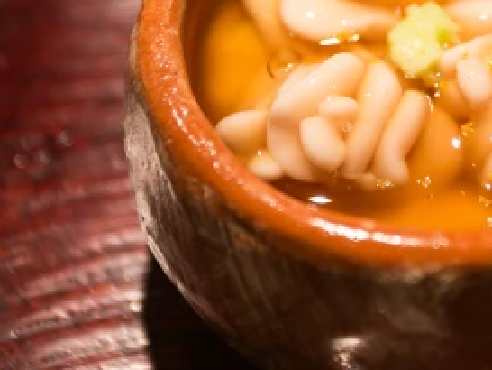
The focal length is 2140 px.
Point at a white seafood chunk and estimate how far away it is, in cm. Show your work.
Pixel: (305, 107)
Opposite edges: (276, 159), (343, 53)
Span in the image = sqrt((343 - 276)**2 + (159 - 53)**2) = 125 px
Real span ~ 2.0 cm
Distance from the camera = focal length * real span / span in the image = 2140 * 2.0 / 125 = 34.2 cm
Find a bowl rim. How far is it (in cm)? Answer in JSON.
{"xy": [433, 244], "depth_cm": 30.4}
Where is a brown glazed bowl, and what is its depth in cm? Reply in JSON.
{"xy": [386, 273], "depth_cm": 30.4}
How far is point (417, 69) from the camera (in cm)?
35.4
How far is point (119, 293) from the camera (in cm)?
36.0
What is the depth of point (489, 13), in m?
0.361
